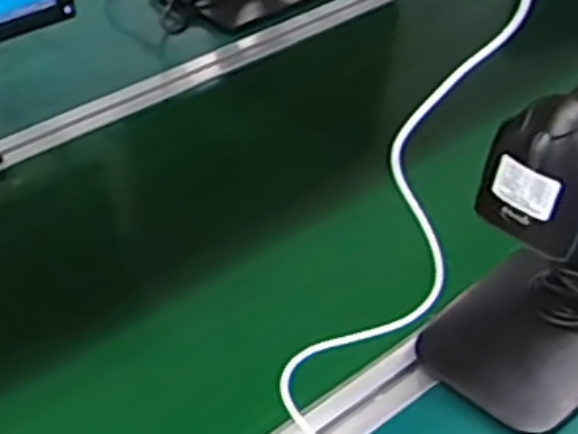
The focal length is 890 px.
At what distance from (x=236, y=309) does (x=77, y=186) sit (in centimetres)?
29.9

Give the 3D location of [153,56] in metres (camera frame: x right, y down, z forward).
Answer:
(-0.155, -0.183, 1.026)

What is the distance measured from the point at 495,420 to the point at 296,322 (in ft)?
0.899

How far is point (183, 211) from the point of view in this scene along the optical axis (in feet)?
3.417

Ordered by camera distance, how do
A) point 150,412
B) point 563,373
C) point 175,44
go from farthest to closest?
1. point 175,44
2. point 150,412
3. point 563,373

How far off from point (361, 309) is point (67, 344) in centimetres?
46.4

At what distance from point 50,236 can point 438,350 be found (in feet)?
1.912

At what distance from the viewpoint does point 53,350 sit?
110.3cm

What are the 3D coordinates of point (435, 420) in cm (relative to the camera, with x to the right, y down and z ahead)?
(10.3, 14.3, 61.5)

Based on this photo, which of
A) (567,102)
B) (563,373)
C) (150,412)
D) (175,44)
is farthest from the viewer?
(175,44)

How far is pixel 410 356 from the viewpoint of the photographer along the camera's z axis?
2.150ft

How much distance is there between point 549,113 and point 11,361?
0.806 m

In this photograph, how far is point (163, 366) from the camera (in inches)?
35.02

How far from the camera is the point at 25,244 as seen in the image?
1068mm

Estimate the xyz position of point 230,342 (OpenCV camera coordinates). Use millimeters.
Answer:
(-58, 125, 872)

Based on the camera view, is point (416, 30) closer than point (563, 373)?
No

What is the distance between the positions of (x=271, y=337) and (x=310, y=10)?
400 millimetres

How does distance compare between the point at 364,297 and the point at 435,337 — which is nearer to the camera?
the point at 435,337

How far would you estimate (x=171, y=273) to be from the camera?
3.529 ft

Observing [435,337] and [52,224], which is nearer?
[435,337]

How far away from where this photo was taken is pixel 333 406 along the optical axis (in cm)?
66.4

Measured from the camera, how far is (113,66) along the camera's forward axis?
40.32 inches

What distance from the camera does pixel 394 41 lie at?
1.156 meters
